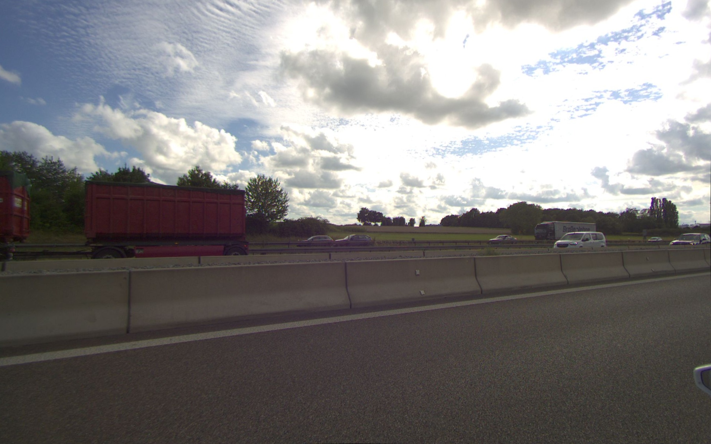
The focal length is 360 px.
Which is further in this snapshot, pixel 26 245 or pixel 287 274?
pixel 26 245

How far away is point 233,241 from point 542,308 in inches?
598

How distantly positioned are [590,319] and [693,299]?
4.00 m

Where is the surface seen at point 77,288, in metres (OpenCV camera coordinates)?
(-3.78, 0.82, 4.90)

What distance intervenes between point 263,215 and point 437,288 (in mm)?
13142

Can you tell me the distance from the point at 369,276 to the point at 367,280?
3.4 inches

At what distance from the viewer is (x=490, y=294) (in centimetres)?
806

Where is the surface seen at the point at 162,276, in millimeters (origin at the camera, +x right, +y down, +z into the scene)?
(-2924, 735, 5430)

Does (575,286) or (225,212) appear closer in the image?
(575,286)

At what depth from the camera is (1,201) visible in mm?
13867

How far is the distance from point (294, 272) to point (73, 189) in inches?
588

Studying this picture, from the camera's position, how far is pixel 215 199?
17818 mm

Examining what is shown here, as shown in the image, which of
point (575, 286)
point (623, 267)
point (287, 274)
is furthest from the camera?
point (623, 267)

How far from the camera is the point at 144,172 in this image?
42.7 metres

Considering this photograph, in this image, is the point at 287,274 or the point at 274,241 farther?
the point at 274,241

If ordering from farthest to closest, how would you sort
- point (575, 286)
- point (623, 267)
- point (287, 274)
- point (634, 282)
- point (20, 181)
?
point (20, 181) > point (623, 267) > point (634, 282) > point (575, 286) > point (287, 274)

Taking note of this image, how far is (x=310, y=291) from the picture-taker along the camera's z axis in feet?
21.5

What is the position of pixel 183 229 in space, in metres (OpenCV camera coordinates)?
(-8.23, 0.25, 17.13)

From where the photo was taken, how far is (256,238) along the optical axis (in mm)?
18982

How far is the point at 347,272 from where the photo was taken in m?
6.98

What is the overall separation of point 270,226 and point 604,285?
584 inches

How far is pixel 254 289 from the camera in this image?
610 centimetres

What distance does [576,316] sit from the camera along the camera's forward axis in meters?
6.23
